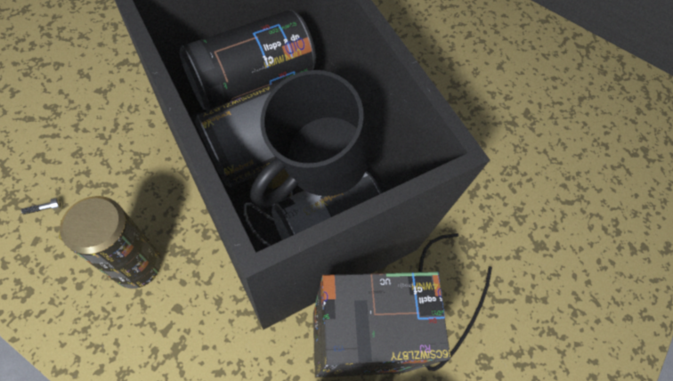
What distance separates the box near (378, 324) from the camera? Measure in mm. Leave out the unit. 346
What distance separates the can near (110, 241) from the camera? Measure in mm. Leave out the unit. 387
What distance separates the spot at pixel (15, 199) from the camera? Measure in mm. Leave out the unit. 530
